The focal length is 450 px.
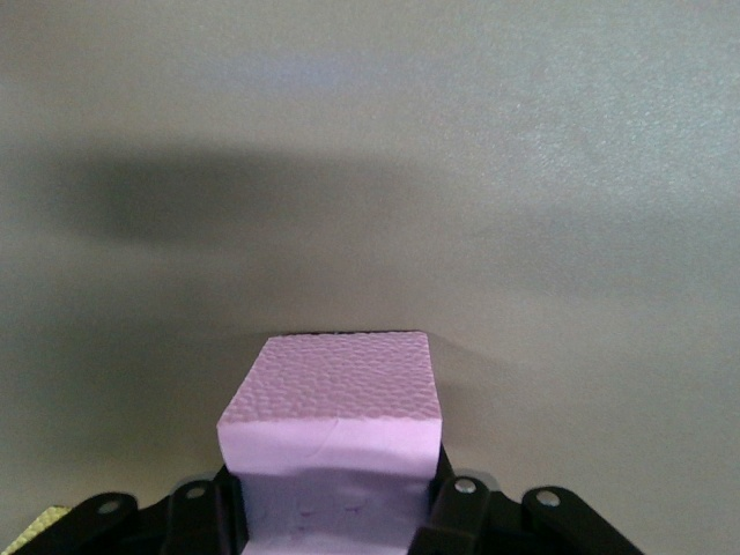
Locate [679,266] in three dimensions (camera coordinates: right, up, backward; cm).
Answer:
(10.8, 0.4, -15.5)

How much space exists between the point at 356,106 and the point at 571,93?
0.071m

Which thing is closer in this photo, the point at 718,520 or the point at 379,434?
the point at 379,434

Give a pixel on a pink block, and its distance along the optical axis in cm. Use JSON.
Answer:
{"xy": [331, 393], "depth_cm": 12.4}

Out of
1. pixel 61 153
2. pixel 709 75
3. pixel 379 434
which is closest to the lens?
pixel 379 434

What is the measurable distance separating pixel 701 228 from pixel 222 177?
0.169 metres

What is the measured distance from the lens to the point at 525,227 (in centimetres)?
15.8

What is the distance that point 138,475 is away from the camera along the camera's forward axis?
20.3 centimetres

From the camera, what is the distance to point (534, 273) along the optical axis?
161mm

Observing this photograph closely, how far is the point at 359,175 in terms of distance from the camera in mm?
159

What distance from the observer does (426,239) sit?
0.532 ft

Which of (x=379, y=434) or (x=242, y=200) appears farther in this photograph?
(x=242, y=200)

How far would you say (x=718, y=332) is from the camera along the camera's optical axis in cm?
16.0

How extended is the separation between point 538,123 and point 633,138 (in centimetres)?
3.1

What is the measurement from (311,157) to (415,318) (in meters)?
0.070

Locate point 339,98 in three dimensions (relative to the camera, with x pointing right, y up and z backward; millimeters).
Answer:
(-11, 62, -153)

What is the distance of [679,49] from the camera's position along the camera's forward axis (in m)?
0.139

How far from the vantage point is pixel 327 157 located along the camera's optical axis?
15.8cm
